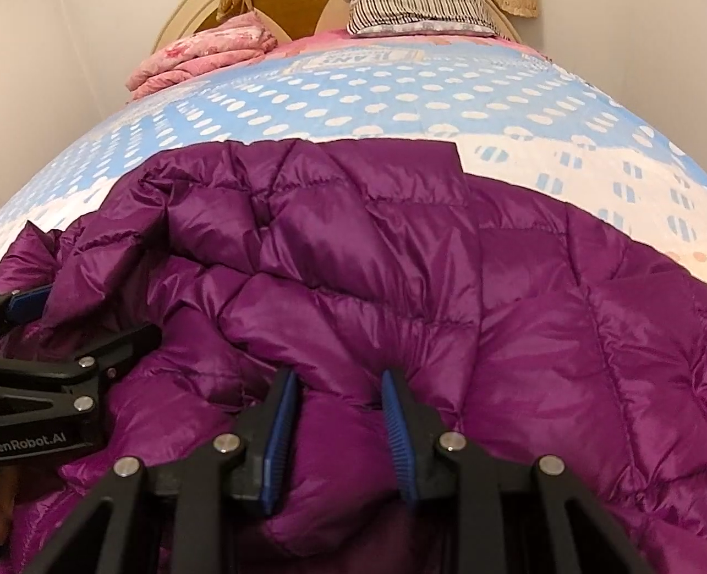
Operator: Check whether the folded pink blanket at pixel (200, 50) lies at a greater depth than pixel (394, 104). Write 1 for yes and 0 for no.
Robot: 1
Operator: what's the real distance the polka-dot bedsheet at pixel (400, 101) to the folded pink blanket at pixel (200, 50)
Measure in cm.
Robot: 105.6 centimetres
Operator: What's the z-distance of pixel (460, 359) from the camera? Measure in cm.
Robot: 11.7 centimetres
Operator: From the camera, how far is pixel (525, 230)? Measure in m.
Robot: 0.152 metres
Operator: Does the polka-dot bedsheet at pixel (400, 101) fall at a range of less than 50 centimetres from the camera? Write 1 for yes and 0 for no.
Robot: 1
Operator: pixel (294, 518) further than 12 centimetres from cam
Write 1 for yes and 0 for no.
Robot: 0
